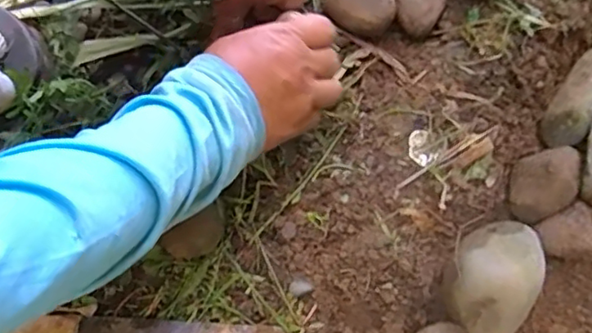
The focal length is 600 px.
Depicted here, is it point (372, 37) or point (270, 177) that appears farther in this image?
point (372, 37)

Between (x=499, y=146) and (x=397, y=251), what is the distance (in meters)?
0.12

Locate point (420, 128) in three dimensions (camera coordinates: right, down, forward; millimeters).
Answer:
(102, -30, 519)

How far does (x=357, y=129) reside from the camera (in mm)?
514

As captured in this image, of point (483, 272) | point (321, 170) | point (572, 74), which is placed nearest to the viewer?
point (483, 272)

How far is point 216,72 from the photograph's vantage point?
395 millimetres

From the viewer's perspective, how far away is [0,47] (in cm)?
47.7

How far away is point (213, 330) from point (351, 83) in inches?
9.26

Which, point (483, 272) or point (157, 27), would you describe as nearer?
point (483, 272)

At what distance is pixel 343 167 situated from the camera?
503 millimetres

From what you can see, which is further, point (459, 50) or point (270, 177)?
point (459, 50)

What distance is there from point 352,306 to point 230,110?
196 mm

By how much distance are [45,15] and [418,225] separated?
36.2cm

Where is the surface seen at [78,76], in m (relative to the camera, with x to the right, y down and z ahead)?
(-0.186, -0.076, 0.502)

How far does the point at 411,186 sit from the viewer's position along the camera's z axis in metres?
0.51

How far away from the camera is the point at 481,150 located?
20.08 inches

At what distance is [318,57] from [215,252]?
0.17m

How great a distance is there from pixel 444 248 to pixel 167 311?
23.3 cm

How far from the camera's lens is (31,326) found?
1.356 feet

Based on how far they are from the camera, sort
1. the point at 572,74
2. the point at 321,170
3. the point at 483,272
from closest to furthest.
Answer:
the point at 483,272 → the point at 321,170 → the point at 572,74

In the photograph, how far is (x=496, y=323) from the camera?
18.01 inches

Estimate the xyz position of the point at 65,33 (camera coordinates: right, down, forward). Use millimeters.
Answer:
(-202, -114, 513)

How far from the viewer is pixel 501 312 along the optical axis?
450mm
